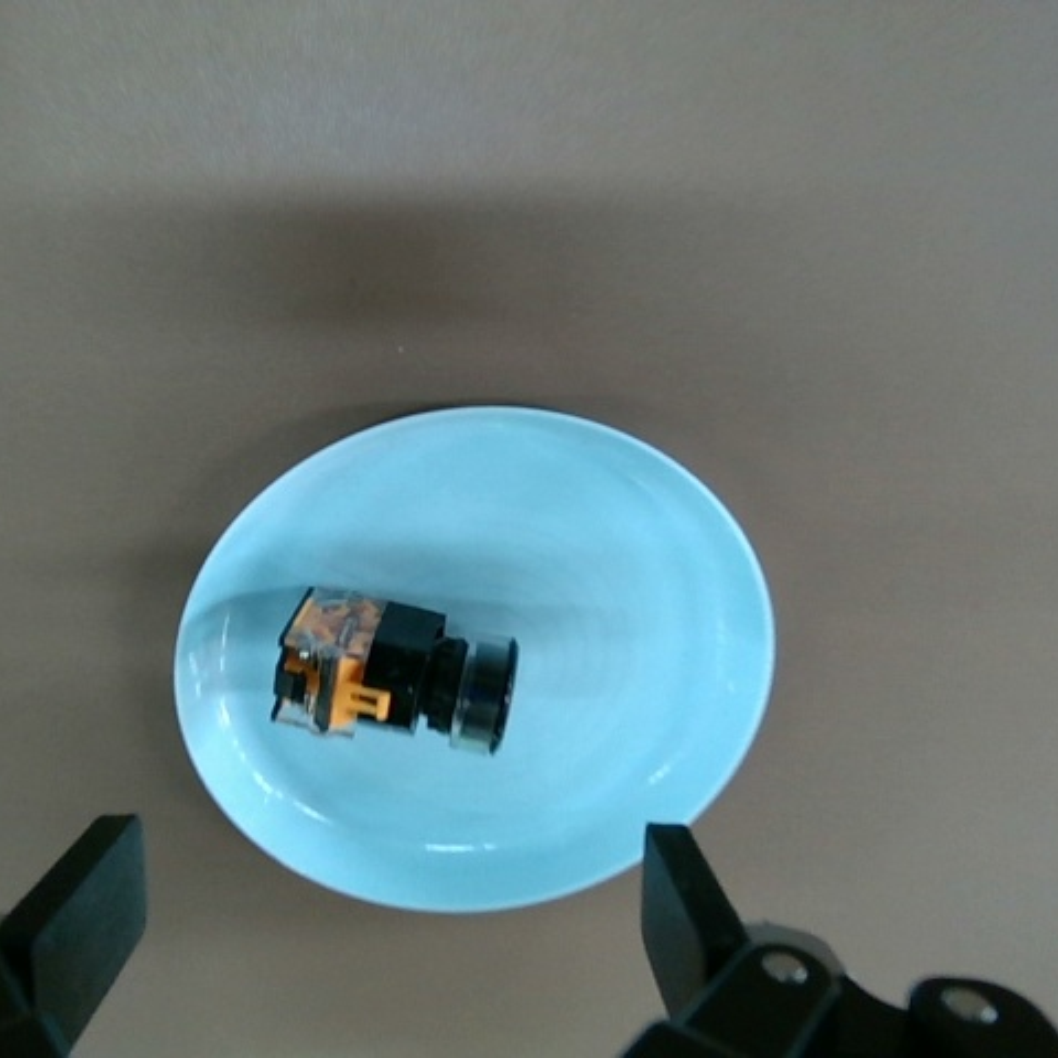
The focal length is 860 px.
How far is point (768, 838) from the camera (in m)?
0.32
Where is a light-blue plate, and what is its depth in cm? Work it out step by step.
Position in the image: (536, 527)
Endpoints: (175, 660), (772, 660)
Span in the image = 772 - 175 = 597 px
Physical span: about 18.3 cm
Distance from the camera = focal length * physical span / span in the image = 860 * 18.3 / 597 = 26.4 cm
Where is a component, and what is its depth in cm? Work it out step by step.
Position in the image: (366, 660)
Endpoints: (282, 654), (511, 687)
Span in the image = sqrt((511 - 282)^2 + (687 - 654)^2) = 231 px
Physical span: about 6.4 cm
Distance from the camera = focal length * physical span / span in the image = 860 * 6.4 / 231 = 23.8 cm
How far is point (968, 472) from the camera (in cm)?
26.6
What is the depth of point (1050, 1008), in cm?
38.1
